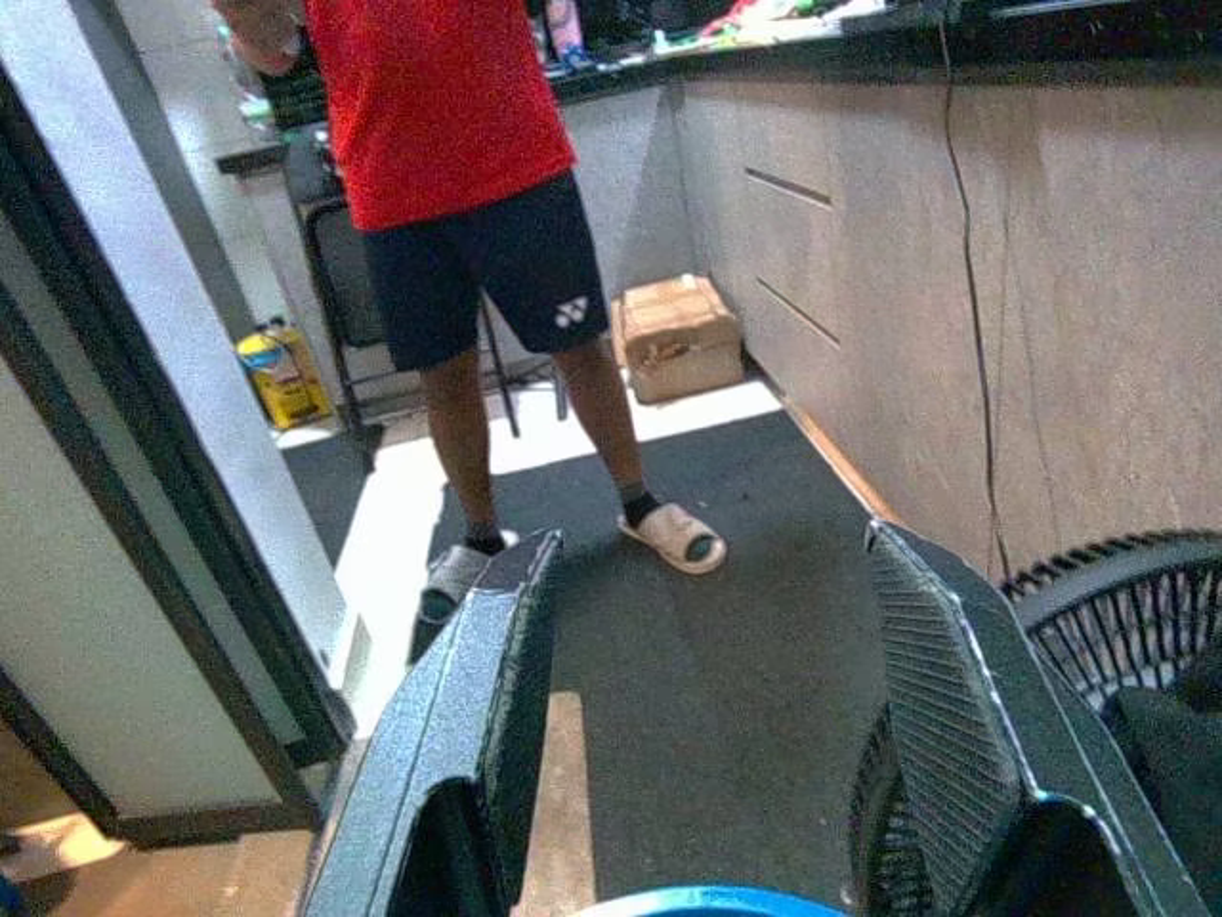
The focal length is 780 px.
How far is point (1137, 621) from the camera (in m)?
0.37
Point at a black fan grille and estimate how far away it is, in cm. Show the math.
Position in the image: (1117, 612)
Opposite edges: (1104, 541), (1163, 688)
Size in the image = √((1163 − 1104)² + (688 − 541)²) = 158 px
Actual size ≈ 7.3 cm
Distance from the camera = focal length × actual size / size in the image = 780 × 7.3 / 158 = 36.0 cm
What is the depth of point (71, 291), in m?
0.82
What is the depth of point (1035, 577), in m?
0.39
